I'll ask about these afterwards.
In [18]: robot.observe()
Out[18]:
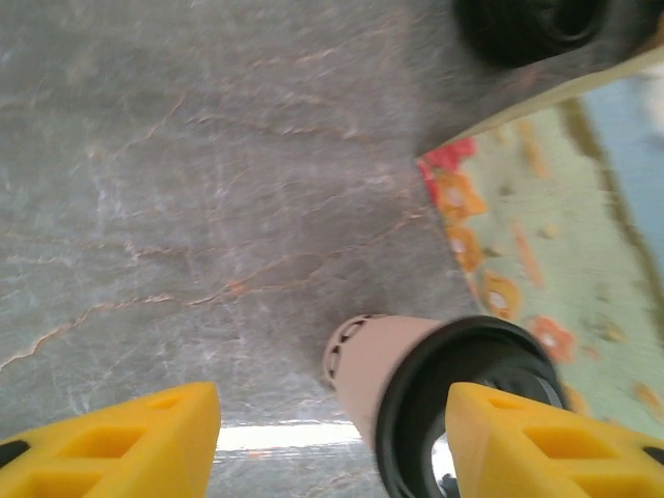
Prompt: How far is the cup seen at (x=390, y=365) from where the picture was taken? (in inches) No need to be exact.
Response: 7

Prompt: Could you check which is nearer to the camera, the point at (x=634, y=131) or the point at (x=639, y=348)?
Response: point at (x=634, y=131)

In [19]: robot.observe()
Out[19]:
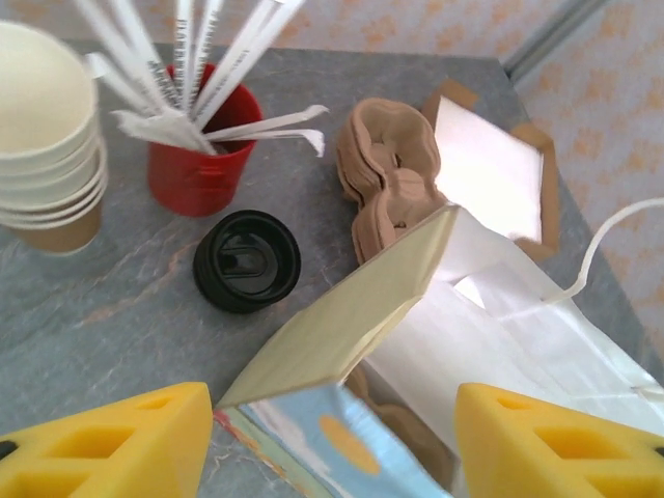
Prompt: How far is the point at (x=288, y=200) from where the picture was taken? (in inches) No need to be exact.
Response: 19

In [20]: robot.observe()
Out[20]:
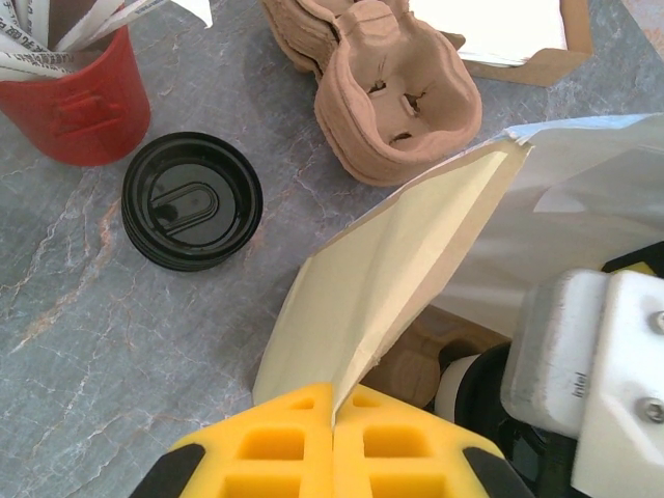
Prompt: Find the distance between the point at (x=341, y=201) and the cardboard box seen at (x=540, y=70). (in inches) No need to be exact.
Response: 10

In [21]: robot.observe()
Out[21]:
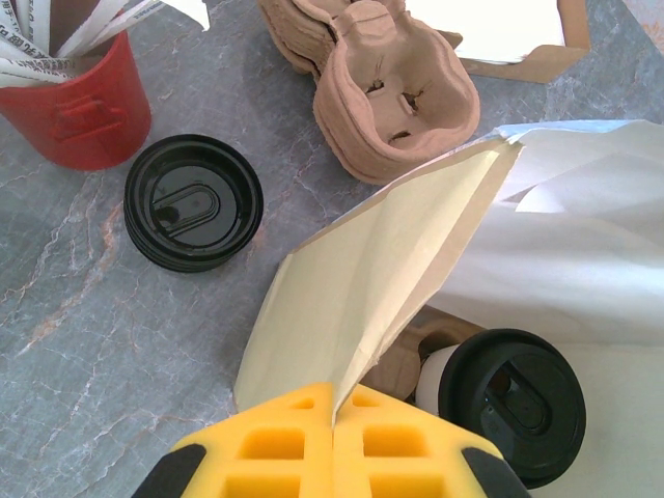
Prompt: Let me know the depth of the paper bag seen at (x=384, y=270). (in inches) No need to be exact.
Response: 4

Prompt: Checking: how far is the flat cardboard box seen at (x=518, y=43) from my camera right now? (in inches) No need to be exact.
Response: 16

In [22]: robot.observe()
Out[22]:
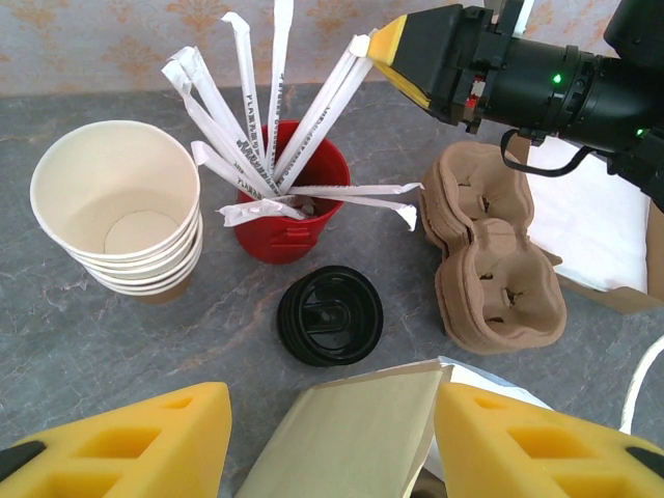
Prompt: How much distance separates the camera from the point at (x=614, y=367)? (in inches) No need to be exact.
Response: 19

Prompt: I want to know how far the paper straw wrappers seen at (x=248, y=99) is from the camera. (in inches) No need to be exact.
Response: 12

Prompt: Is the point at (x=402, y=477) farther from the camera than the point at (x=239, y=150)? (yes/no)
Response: no

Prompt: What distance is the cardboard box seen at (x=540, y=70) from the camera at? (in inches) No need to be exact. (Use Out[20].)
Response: 17

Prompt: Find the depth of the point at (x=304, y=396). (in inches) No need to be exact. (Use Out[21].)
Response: 3

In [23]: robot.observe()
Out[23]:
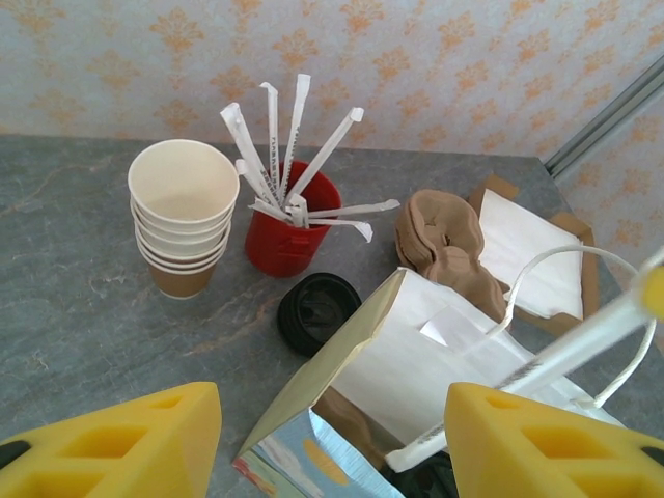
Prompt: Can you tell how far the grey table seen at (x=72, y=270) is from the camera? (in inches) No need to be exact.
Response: 18

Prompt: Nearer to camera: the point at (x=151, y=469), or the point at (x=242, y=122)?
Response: point at (x=151, y=469)

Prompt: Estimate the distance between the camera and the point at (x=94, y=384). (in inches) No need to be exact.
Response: 16

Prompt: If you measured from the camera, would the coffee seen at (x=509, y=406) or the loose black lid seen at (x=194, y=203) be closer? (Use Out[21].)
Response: coffee

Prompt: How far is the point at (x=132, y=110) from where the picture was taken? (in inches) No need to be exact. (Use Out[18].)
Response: 9

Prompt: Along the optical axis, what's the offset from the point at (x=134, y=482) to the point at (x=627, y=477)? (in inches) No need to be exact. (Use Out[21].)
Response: -2

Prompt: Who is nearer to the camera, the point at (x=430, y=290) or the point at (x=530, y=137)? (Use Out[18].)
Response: point at (x=530, y=137)

